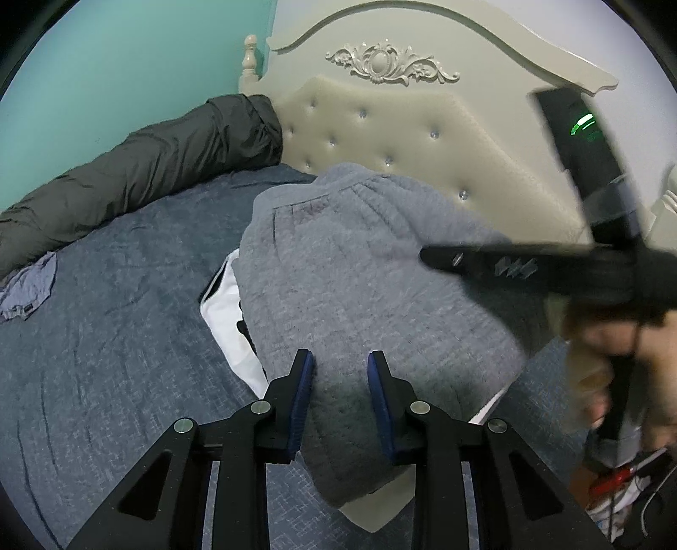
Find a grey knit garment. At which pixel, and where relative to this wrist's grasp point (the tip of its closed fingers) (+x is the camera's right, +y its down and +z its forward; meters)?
(364, 279), offset (0.016, -0.043, 0.034)

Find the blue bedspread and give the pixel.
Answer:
(106, 339)

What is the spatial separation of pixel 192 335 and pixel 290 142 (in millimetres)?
672

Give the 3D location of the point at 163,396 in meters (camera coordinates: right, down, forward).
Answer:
(-0.243, 0.144, 0.284)

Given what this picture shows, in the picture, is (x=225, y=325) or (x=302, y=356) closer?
(x=302, y=356)

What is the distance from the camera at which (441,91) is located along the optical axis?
37.6 cm

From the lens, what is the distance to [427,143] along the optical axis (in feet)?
1.483

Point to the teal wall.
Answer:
[106,64]

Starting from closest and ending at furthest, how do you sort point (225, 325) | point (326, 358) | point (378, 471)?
point (378, 471) < point (326, 358) < point (225, 325)

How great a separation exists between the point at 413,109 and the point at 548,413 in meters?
0.605

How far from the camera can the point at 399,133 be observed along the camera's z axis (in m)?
0.484

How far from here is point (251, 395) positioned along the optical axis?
0.311 m

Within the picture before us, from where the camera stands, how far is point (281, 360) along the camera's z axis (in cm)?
13.2

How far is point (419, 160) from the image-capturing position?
0.485 meters

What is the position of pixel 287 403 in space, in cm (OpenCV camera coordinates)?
(-1.8, 3.8, 8.2)

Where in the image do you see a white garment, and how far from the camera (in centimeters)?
(231, 322), 28.3 centimeters

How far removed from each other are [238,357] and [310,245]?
159 mm

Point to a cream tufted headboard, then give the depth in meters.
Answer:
[402,127], 0.472 meters

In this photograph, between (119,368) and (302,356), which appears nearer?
(302,356)

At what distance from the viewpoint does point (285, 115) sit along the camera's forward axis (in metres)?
0.697

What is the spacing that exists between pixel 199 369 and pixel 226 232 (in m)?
0.341

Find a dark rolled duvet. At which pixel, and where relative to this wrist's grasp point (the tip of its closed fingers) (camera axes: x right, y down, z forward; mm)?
(140, 169), offset (-593, -402, 421)

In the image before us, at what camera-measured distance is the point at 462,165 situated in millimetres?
423
